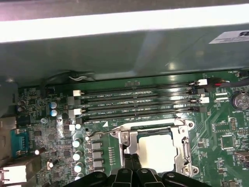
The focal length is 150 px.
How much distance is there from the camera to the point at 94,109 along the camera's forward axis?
183 millimetres

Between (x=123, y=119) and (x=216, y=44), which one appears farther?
(x=123, y=119)

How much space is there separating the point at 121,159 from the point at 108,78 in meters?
0.10

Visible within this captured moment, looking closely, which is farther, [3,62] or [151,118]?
[151,118]

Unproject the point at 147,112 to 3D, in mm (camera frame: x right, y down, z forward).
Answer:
(28, 20, 186)

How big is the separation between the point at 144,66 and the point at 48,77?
0.10 metres

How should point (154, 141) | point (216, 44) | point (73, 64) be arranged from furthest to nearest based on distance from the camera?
point (154, 141) → point (73, 64) → point (216, 44)

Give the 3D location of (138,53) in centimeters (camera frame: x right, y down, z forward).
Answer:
(0.9, -2.8, 10.4)

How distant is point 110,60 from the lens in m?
0.12

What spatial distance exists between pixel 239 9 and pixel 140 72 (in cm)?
12.5

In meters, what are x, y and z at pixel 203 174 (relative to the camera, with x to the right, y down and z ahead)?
(0.096, 0.097, 0.186)

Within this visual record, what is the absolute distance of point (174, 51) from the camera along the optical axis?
0.339ft

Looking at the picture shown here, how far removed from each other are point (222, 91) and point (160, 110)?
0.08 meters

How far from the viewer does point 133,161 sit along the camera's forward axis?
134mm

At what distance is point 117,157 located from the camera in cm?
18.3

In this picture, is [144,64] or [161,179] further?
[144,64]

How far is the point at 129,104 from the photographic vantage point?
0.608 feet

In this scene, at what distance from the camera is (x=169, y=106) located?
0.19 metres

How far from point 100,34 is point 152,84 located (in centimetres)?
15.2

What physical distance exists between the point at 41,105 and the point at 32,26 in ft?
0.54

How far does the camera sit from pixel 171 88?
0.19 metres

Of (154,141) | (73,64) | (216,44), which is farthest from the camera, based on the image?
(154,141)

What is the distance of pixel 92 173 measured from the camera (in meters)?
0.10
